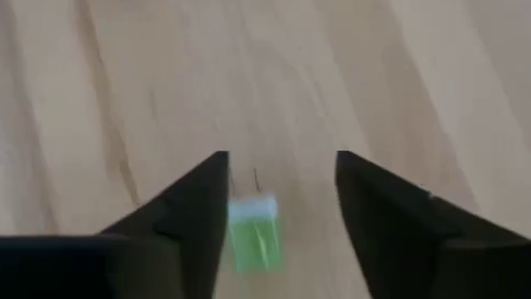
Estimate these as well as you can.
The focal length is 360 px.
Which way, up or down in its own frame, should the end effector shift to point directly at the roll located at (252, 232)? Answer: down
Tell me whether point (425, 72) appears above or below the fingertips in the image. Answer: above
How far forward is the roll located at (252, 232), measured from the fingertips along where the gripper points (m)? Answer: 0.067
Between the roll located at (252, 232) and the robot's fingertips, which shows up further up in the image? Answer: the robot's fingertips
